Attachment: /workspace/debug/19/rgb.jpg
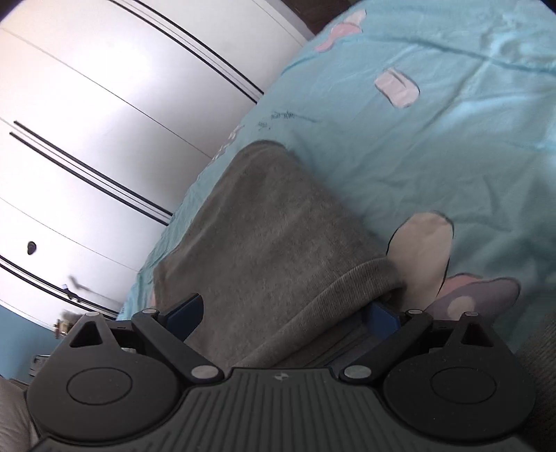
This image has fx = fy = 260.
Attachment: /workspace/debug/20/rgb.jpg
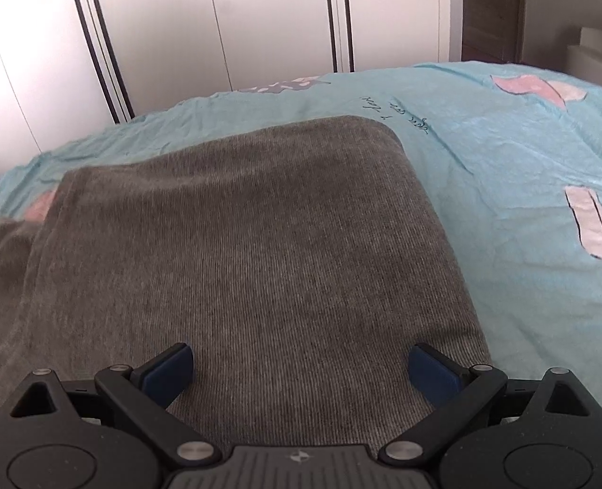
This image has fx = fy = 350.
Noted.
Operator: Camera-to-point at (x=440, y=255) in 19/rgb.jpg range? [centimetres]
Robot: ~13.9 cm.
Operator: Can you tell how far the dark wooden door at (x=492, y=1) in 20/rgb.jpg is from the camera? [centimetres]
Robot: ~193.6 cm.
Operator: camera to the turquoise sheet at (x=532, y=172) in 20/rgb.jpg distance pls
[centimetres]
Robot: ~25.1 cm.
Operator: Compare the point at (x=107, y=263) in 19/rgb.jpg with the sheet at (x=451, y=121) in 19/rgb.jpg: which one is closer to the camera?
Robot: The sheet at (x=451, y=121) in 19/rgb.jpg.
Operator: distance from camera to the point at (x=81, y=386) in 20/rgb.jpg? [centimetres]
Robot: ~7.8 cm.
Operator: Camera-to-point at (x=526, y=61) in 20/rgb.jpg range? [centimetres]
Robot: ~189.3 cm.
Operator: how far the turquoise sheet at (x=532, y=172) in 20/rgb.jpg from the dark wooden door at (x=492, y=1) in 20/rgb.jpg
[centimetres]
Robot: ~278.8 cm.
